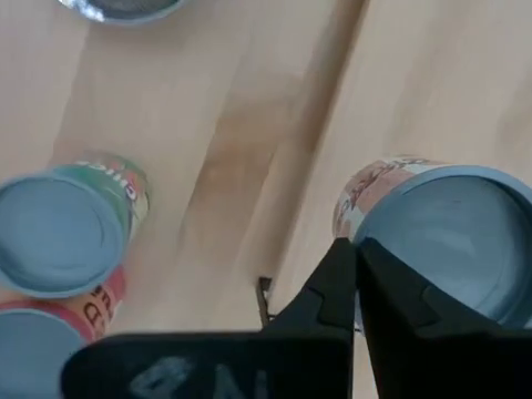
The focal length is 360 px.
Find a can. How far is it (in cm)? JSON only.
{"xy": [57, 222], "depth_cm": 17.1}
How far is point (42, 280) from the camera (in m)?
0.177
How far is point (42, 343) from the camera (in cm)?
17.5
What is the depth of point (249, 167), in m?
0.263
